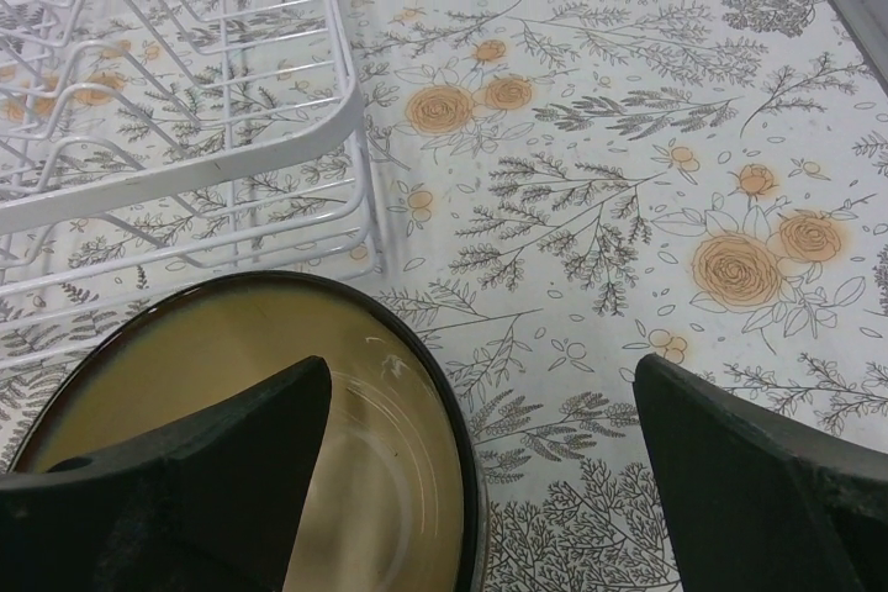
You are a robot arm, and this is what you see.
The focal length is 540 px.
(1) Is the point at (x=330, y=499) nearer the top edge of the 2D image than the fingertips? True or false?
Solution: False
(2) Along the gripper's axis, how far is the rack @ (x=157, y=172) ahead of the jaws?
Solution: About 0.035m
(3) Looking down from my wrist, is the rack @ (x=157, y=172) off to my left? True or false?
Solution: True
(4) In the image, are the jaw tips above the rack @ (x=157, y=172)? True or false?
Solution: False
